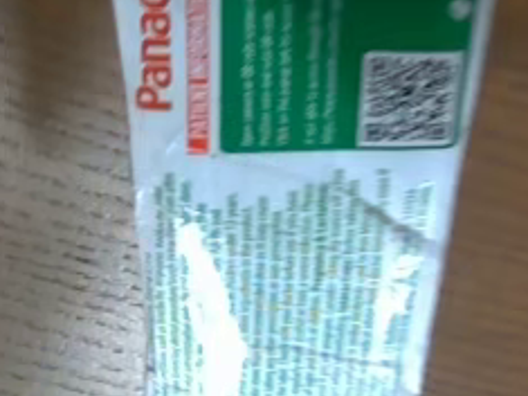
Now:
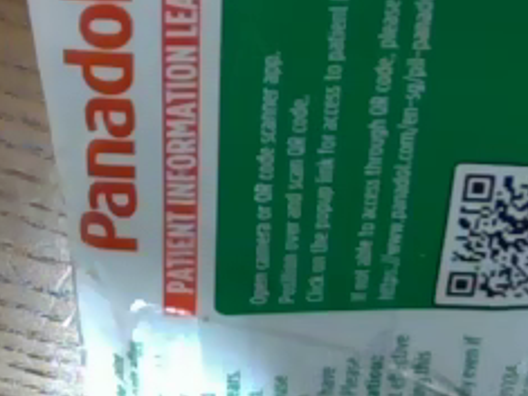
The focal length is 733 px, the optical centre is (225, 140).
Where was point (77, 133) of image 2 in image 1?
[135, 34]
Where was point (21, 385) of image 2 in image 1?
[71, 275]
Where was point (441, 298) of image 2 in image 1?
[361, 142]
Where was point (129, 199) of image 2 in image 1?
[166, 75]
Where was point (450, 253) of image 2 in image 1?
[364, 111]
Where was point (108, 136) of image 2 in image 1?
[154, 35]
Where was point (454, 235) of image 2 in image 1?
[365, 99]
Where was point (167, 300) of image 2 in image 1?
[190, 143]
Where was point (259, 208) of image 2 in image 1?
[245, 81]
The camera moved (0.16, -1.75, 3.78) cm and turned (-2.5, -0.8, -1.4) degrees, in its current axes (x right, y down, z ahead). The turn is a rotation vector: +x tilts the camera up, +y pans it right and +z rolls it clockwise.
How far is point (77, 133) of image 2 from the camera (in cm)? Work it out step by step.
Match in image 1: (135, 34)
Lens distortion: small
Corrected for the turn = (135, 34) rotated by (2.5, 0.8, 1.4) degrees = (148, -1)
Parallax in y = -1 - 133 = -134 px
Pixels from centre = -1 - 140 = -141 px
Depth = (focal length * move down - pixels from centre * move ahead) / parallax = (733 * (-1.75) - (-141) * 3.78) / (-134) = (-1282.75 - (-532.98)) / (-134) = -749.77 / (-134) = 5.6 cm
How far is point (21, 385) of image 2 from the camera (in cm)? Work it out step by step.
Match in image 1: (71, 275)
Lens distortion: small
Corrected for the turn = (71, 275) rotated by (2.5, 0.8, 1.4) degrees = (80, 238)
Parallax in y = 238 - 385 = -147 px
Pixels from centre = 238 - 140 = 98 px
Depth = (focal length * move down - pixels from centre * move ahead) / parallax = (733 * (-1.75) - 98 * 3.78) / (-147) = (-1282.75 - 370.44) / (-147) = -1653.19 / (-147) = 11.2 cm
